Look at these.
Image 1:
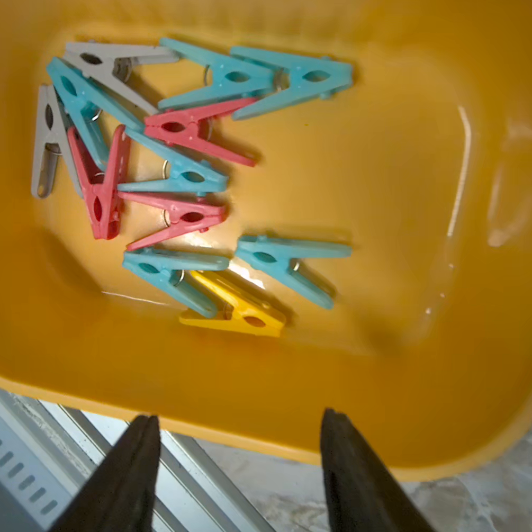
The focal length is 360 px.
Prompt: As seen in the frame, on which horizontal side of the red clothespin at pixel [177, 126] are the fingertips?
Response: right

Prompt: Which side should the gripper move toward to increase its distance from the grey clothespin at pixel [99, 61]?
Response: right

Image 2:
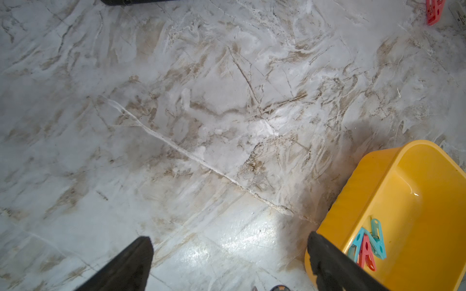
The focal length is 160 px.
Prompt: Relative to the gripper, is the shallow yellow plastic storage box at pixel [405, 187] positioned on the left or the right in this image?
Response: right

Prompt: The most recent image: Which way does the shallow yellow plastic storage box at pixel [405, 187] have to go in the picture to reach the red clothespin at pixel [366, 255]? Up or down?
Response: down

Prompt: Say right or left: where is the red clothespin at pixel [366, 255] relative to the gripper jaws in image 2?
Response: right

